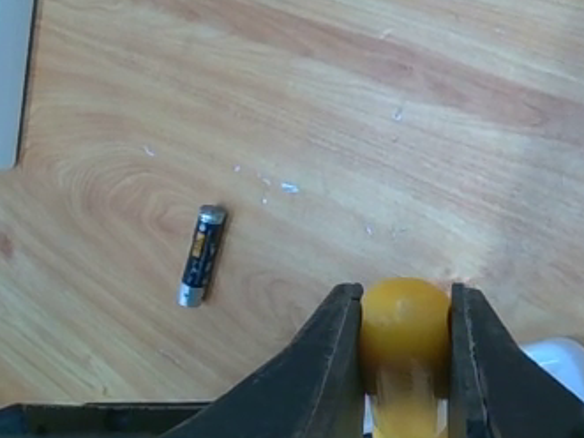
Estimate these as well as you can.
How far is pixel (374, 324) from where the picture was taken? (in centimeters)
around 12.2 centimeters
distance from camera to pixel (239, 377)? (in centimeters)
around 30.9 centimeters
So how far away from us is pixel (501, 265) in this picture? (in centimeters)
around 22.8 centimeters
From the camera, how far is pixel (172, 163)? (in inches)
around 12.8 inches
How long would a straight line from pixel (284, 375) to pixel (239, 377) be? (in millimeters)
around 216 millimeters
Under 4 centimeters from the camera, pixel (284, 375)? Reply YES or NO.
NO
